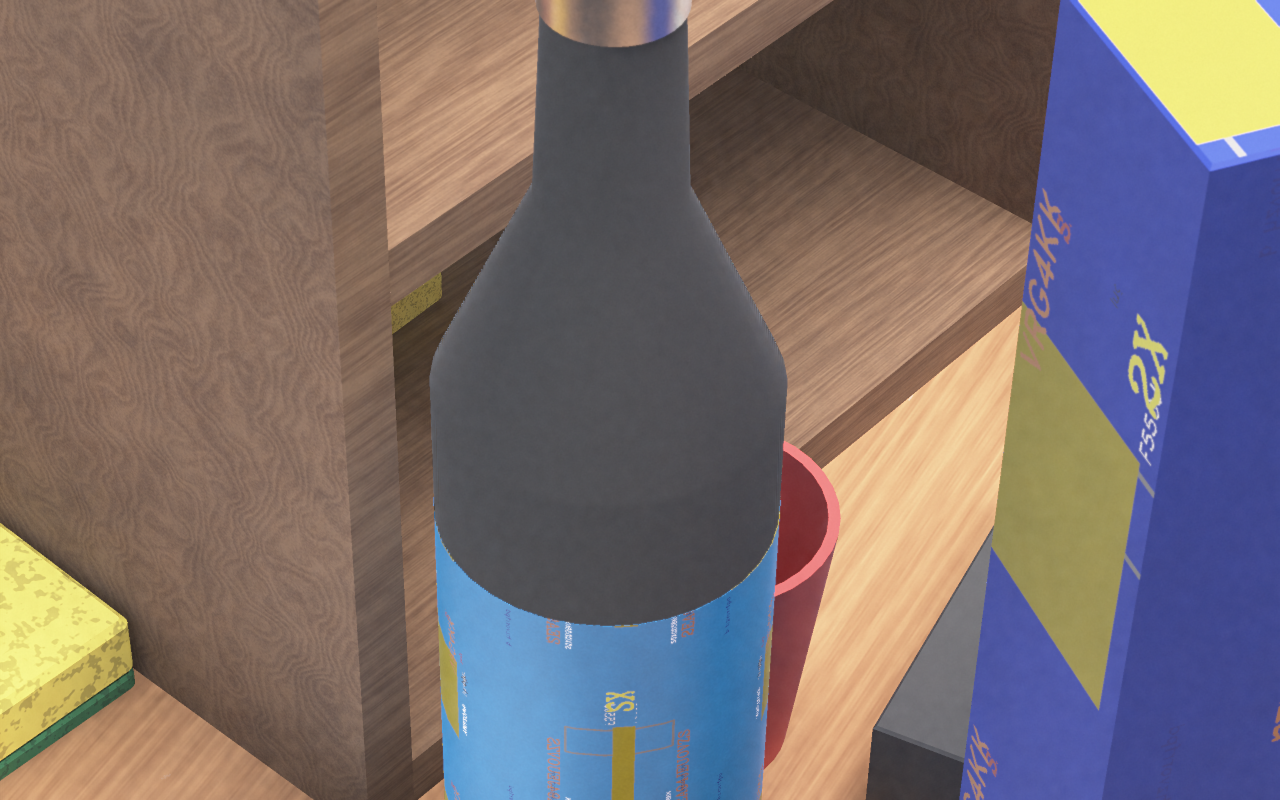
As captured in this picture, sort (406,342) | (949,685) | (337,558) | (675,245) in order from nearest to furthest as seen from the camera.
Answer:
(675,245), (337,558), (949,685), (406,342)

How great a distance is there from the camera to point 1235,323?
57.1 cm

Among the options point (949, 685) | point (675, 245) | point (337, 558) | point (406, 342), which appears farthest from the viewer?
point (406, 342)

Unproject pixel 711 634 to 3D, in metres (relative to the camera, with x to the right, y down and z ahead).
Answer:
(0.015, 0.050, 0.699)

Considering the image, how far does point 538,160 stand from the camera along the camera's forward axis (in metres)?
0.643

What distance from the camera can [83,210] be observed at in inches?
30.20

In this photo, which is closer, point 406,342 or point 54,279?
point 54,279

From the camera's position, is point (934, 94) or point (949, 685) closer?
point (949, 685)

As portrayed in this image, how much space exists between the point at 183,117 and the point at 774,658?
209mm

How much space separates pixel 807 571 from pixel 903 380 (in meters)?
0.167

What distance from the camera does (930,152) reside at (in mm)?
1012

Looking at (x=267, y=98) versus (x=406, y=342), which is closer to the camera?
(x=267, y=98)

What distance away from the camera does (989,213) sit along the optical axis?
100.1 cm

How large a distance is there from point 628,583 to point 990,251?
0.338 m

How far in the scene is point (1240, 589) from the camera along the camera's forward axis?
2.043 ft

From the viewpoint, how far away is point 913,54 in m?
0.995

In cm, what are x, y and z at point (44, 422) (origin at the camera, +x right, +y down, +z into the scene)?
(-15.3, 0.6, 83.8)

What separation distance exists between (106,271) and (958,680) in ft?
0.785

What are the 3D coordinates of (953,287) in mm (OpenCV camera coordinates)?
(94, -34, 975)

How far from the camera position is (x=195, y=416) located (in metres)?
0.782

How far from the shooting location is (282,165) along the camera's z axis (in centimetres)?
69.8

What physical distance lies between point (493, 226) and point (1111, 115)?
0.687 ft

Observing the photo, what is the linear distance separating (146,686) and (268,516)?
11.2 centimetres
